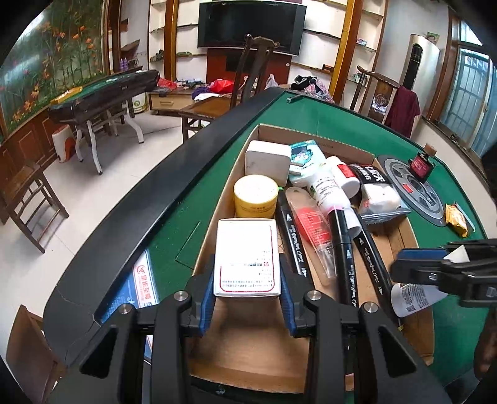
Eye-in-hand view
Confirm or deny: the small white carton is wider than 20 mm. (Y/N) Y.
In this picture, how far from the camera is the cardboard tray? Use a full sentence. The distance between the lens and the cardboard tray is 263 mm.
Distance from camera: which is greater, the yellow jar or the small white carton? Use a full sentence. Of the pair the yellow jar and the small white carton, the one farther out is the yellow jar.
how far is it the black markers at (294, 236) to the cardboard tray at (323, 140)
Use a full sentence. The real-world distance between the black markers and the cardboard tray is approximately 182 mm.
